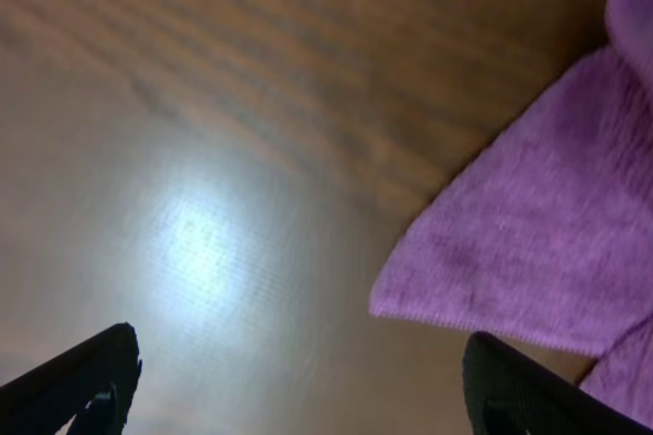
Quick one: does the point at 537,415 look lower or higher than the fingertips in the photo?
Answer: lower
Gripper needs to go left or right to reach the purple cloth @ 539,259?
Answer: right
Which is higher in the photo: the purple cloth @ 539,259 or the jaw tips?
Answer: the purple cloth @ 539,259
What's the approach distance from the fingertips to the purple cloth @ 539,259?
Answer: approx. 8.7 cm
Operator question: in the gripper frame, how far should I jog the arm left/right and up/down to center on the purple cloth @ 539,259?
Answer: 11.3 cm right; 2.3 cm down
